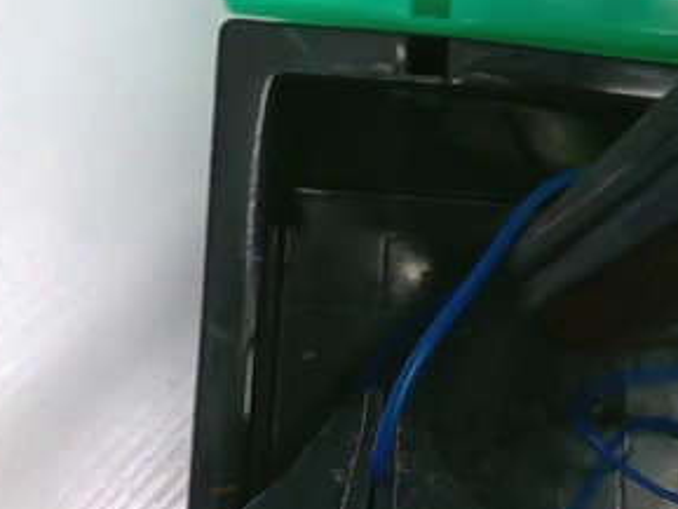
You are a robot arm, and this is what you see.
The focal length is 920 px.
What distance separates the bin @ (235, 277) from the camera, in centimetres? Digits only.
14.9
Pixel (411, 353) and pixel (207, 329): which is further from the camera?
pixel (411, 353)
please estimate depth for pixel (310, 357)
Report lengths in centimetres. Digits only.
22.0
